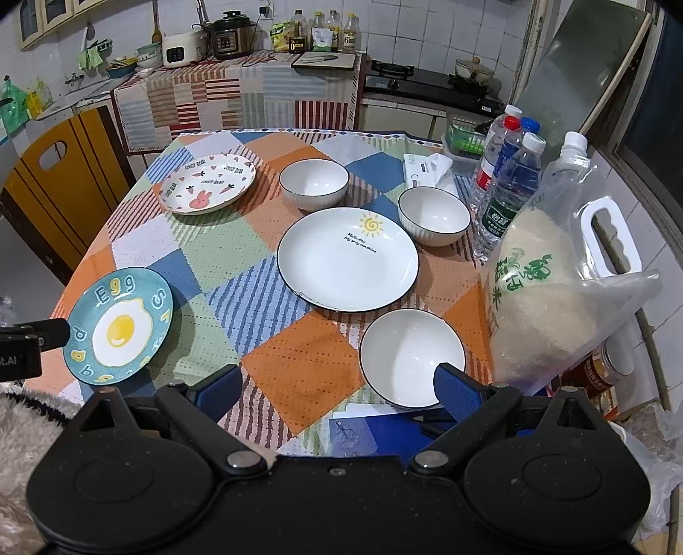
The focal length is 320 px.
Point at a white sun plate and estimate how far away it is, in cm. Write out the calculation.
Location: (347, 258)
Endpoints: (276, 259), (418, 259)
Span in the image = 418 - 276 = 142 px
Actual span ≈ 20.4 cm
Depth = focal length · actual span / span in the image = 320 · 20.4 / 142 = 46.0 cm
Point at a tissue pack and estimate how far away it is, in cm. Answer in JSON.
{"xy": [427, 171], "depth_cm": 54.0}
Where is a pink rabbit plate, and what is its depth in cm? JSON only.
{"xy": [207, 183], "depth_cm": 58.7}
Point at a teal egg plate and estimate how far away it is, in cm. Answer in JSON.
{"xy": [121, 327], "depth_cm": 38.8}
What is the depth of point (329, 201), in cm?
50.2
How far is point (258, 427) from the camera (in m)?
0.333
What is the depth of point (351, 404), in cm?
35.6
